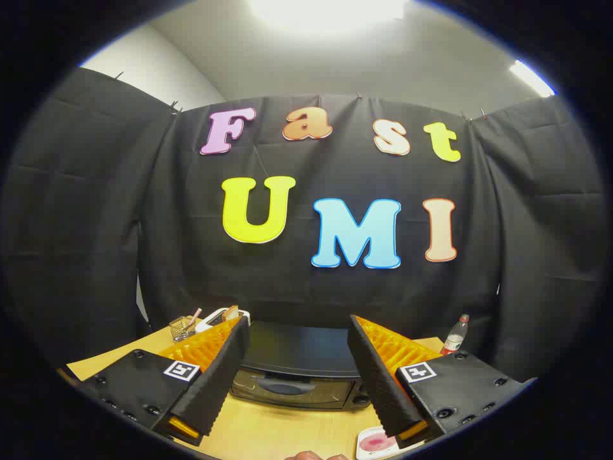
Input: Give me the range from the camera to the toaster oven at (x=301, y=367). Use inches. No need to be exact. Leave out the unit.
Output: 13
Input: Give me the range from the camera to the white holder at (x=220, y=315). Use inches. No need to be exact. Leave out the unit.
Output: 23
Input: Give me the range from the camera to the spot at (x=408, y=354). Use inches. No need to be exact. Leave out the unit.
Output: 3
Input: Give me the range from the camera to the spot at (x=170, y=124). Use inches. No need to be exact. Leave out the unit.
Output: 34
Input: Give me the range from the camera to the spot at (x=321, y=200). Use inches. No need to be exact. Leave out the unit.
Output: 32
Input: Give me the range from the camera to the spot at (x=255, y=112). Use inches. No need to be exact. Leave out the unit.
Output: 34
